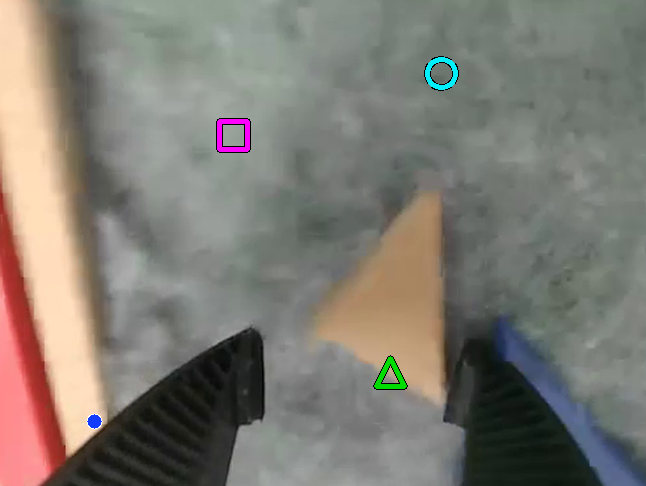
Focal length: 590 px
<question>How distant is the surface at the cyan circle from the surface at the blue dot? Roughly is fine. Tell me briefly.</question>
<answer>98 millimetres</answer>
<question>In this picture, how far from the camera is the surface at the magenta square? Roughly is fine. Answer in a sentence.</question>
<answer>It's 107 millimetres away.</answer>
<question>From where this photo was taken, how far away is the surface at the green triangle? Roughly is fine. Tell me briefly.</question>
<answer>About 117 millimetres.</answer>
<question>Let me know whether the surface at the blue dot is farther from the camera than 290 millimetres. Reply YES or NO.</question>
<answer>NO</answer>
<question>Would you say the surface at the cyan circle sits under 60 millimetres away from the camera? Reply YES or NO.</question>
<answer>NO</answer>
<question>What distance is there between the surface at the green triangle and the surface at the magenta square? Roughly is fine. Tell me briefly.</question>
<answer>Best guess: 55 millimetres.</answer>
